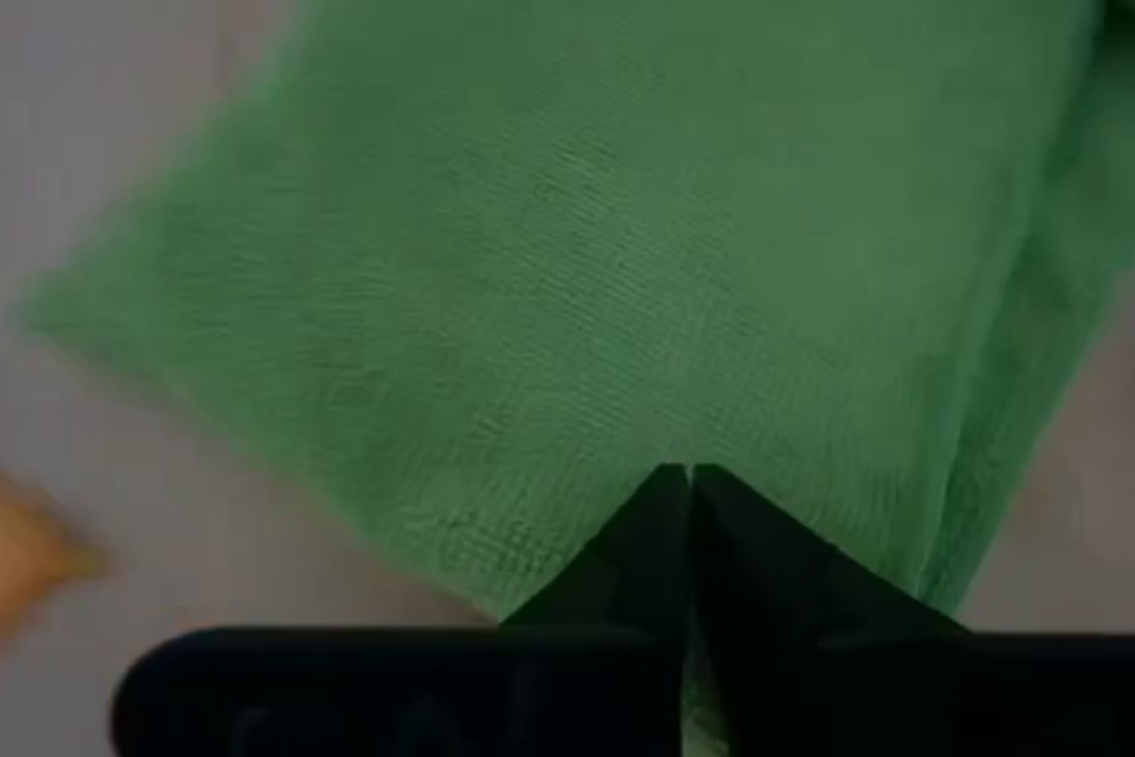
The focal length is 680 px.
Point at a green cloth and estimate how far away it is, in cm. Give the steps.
Location: (654, 274)
Edges: (34, 309), (1102, 309)
Span in pixels = 1102 - 34 = 1068 px
Physical span ~ 19.8 cm
Depth = focal length * physical span / span in pixels = 680 * 19.8 / 1068 = 12.6 cm
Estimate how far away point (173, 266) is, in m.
0.115
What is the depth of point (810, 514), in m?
0.117
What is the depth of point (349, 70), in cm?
12.6
